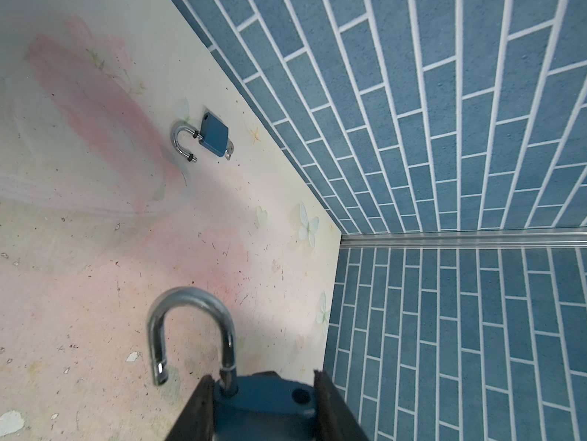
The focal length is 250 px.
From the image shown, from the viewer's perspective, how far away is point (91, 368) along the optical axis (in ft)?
0.703

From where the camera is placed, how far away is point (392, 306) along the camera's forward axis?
721 mm

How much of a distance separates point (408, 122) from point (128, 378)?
514 millimetres

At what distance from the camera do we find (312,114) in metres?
0.455

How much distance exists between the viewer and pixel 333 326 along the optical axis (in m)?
0.768

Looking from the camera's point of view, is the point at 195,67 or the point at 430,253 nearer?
the point at 195,67

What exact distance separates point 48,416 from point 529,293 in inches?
33.38

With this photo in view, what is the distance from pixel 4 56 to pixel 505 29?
484mm

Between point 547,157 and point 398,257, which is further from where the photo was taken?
point 398,257

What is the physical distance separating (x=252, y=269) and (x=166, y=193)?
198 mm

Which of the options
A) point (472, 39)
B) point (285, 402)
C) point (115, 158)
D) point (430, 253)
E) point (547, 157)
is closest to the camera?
point (285, 402)

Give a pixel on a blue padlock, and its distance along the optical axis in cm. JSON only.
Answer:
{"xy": [263, 410], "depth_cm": 7.0}

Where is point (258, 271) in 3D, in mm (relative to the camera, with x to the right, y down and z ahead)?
(-67, 89, 448)

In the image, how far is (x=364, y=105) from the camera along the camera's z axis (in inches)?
16.68

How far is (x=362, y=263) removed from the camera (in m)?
0.813

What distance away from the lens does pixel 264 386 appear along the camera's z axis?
0.079 metres

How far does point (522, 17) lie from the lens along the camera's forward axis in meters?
0.308

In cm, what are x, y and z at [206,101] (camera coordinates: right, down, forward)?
(-13.1, -16.2, 36.6)
